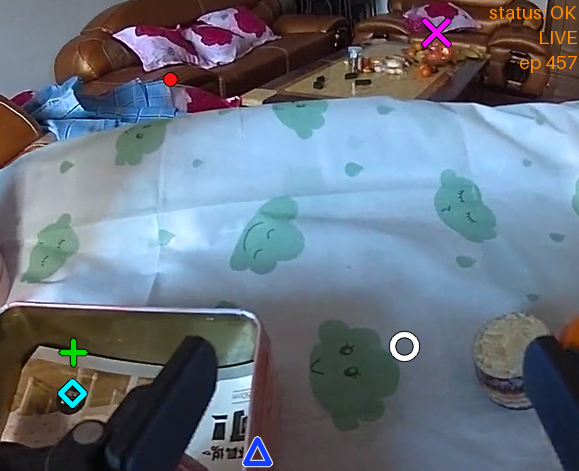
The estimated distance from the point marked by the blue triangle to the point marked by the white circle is eleven centimetres.
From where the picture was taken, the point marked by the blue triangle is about fourteen centimetres away.
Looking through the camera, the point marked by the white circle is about twenty-two centimetres away.
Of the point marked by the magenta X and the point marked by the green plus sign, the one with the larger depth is the point marked by the magenta X.
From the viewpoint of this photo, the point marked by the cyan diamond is twenty centimetres away.
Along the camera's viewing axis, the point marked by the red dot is one hundred ninety-one centimetres out.
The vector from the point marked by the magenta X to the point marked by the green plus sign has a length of three hundred thirty-one centimetres.
